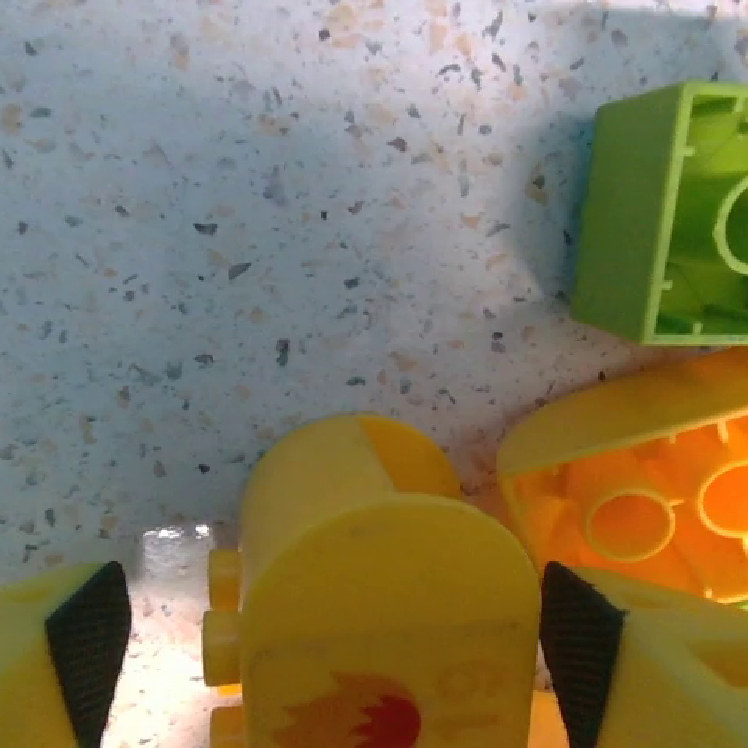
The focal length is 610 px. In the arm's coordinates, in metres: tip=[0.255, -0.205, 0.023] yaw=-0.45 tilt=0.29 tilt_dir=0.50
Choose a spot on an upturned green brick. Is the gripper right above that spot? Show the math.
Upturned green brick: at (698, 218)
Spot straight below the gripper: (333, 596)
Offset right in the image ≈ 0.047 m
Offset up in the image ≈ 0.056 m
Image right, in the arm's axes = (cos(yaw), sin(yaw)) = (cos(-0.45), sin(-0.45)) = (0.900, -0.435)
Image up, in the arm's axes = (-sin(yaw), cos(yaw)) = (0.435, 0.900)
Move = offset right × image right + offset up × image up = 0.047 × (0.900, -0.435) + 0.056 × (0.435, 0.900) = (0.067, 0.030) m
Goal = tip + move = (0.255, -0.205) + (0.067, 0.030) = (0.322, -0.175) m
Distance to move = √(0.067² + 0.030²) = 0.073 m
Lined up (within 0.02 m)? 0.073 ≥ 0.02, so no
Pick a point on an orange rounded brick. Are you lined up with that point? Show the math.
Orange rounded brick: at (366, 592)
Spot straight below the gripper: (333, 596)
Offset right in the image ≈ 0.001 m
Offset up in the image ≈ 0.013 m
Image right, in the arm's axes = (cos(yaw), sin(yaw)) = (cos(-0.45), sin(-0.45)) = (0.900, -0.435)
Image up, in the arm's axes = (-sin(yaw), cos(yaw)) = (0.435, 0.900)
Move = offset right × image right + offset up × image up = 0.001 × (0.900, -0.435) + 0.013 × (0.435, 0.900) = (0.007, 0.011) m
Goal = tip + move = (0.255, -0.205) + (0.007, 0.011) = (0.262, -0.194) m
Distance to move = √(0.007² + 0.011²) = 0.013 m
Lined up (within 0.02 m)? 0.013 < 0.02, so yes
